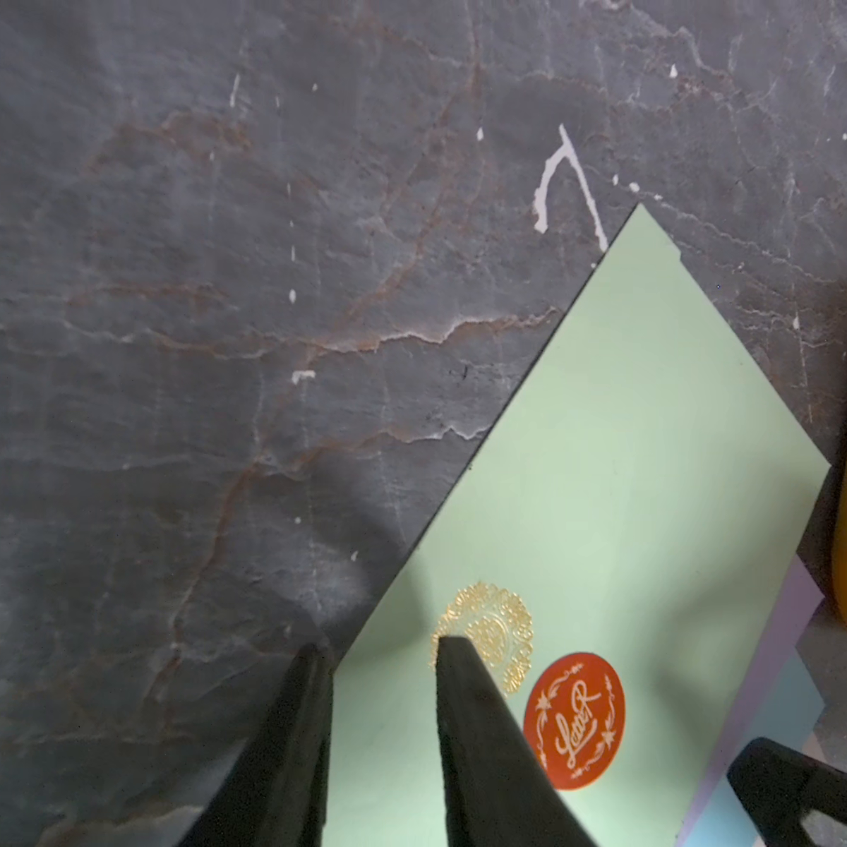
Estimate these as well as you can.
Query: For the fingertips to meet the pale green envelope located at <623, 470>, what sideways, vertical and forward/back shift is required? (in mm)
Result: Right 66 mm, up 15 mm, forward 46 mm
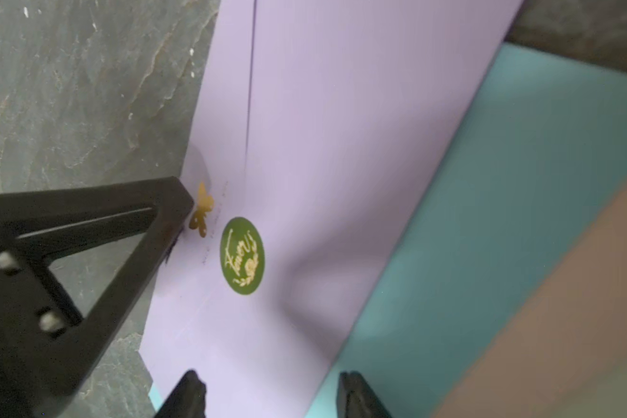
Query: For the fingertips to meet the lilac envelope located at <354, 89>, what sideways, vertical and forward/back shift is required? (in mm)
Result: Right 24 mm, up 72 mm, forward 45 mm
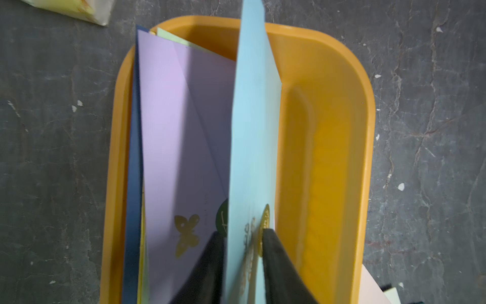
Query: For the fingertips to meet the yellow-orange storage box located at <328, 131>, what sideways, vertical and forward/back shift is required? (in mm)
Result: Right 72 mm, up 34 mm, forward 69 mm
